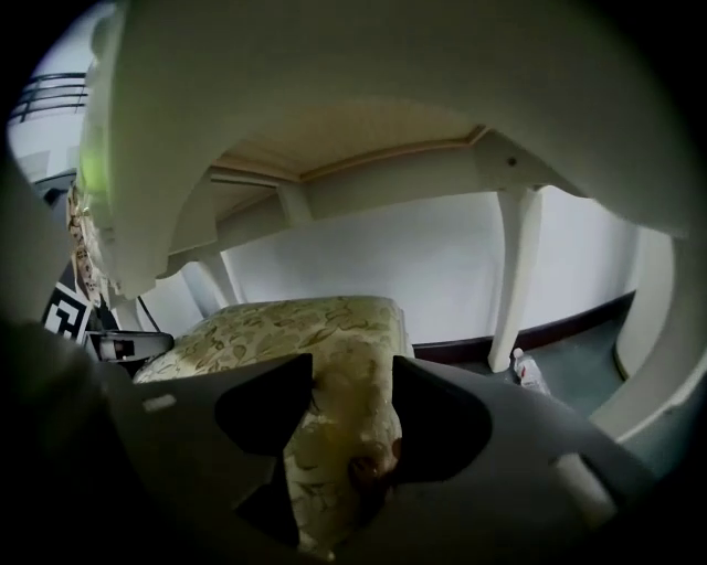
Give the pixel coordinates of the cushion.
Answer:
(288,330)

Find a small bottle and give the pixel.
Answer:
(519, 371)

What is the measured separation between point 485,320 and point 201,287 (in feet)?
3.859

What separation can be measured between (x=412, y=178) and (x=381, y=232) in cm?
16.2

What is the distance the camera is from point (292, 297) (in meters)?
0.573

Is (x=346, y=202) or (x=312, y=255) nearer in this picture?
(x=346, y=202)

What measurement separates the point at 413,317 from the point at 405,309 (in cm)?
3.7

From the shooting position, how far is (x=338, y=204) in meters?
0.328

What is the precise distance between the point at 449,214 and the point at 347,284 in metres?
0.332

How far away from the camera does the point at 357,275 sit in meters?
0.479

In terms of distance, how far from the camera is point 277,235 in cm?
49.2

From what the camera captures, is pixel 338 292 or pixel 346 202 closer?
pixel 346 202

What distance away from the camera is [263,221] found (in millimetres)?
368

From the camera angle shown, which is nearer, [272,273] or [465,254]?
[465,254]

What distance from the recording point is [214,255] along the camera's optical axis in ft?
1.609

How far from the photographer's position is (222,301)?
54.9 centimetres

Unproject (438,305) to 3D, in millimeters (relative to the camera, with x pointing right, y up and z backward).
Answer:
(250, -78, -449)

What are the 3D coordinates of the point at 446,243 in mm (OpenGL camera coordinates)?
(239, 88, -382)

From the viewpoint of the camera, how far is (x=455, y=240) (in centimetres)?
37.3
